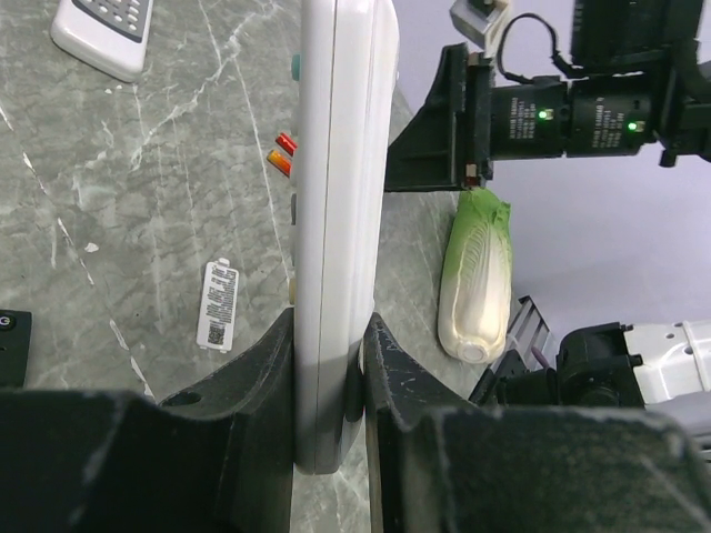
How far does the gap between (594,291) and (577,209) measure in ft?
0.448

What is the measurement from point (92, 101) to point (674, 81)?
0.372 metres

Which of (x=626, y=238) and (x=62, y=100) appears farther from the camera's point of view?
(x=626, y=238)

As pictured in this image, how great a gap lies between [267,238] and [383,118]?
25.7cm

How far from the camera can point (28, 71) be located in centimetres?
25.4

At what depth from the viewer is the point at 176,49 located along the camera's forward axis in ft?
1.171

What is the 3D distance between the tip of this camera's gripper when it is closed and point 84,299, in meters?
0.153

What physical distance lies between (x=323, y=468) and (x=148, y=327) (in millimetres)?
165

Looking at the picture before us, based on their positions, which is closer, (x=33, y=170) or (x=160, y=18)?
(x=33, y=170)

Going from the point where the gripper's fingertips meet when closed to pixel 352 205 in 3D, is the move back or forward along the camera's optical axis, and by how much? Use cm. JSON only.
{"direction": "back", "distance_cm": 5.6}

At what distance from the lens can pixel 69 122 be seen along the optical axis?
259 millimetres

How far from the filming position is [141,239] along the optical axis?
0.860ft

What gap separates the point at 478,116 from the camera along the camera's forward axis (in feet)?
1.031

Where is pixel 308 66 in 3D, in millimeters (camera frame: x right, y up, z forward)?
(-9, 39, 82)

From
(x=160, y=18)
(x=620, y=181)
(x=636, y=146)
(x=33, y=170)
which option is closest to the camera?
(x=33, y=170)

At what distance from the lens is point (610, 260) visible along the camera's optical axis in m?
0.671

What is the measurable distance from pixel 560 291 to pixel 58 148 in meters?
0.709

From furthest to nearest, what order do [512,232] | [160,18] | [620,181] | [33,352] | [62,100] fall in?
1. [512,232]
2. [620,181]
3. [160,18]
4. [62,100]
5. [33,352]

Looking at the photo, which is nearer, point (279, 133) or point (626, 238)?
point (279, 133)

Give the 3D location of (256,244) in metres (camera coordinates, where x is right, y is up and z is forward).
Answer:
(-0.074, 0.019, 0.331)

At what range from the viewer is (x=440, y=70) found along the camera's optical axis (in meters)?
0.318

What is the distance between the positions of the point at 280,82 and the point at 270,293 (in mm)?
253

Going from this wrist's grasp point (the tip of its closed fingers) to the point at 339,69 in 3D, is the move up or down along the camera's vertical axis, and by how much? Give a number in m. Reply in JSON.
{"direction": "up", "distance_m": 0.056}

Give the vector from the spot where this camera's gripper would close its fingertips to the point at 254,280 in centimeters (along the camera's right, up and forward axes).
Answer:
(-6.6, 1.0, 16.6)

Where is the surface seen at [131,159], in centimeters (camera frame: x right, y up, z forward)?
(-14.5, 7.2, 28.1)

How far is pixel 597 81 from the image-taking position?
29.7 cm

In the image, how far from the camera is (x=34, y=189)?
8.98 inches
